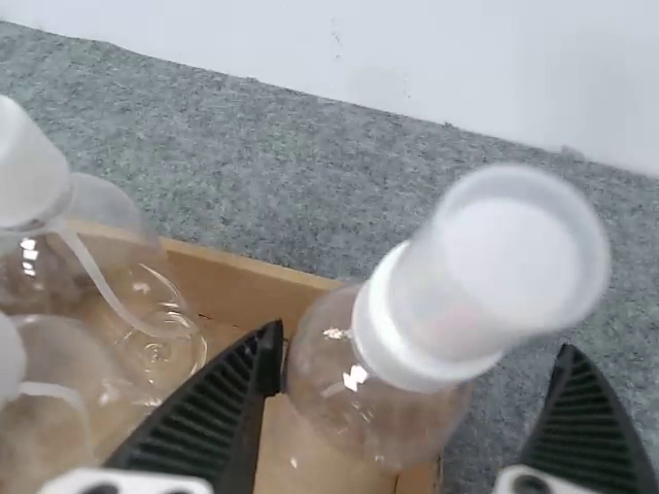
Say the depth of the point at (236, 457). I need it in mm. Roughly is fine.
88 millimetres
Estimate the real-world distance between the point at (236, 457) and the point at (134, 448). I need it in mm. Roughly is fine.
18 millimetres
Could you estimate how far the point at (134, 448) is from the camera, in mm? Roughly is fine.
81 millimetres
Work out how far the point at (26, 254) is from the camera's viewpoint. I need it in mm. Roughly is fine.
111 millimetres
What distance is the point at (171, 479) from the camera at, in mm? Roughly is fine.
77 millimetres
